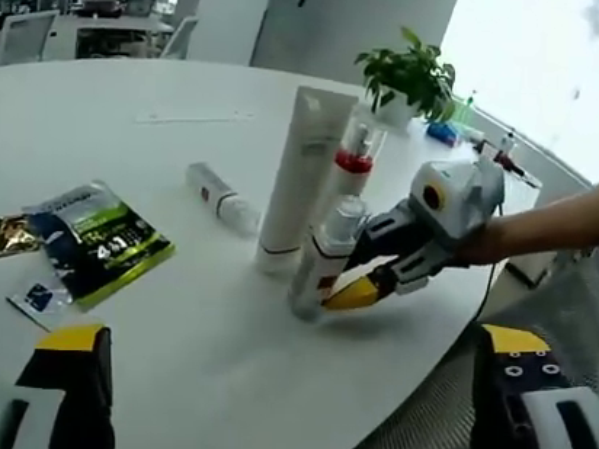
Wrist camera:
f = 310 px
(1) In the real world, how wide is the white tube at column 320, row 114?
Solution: around 1.6 in
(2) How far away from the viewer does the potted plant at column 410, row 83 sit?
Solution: around 37.1 in
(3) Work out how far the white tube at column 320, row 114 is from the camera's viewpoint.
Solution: around 8.9 in
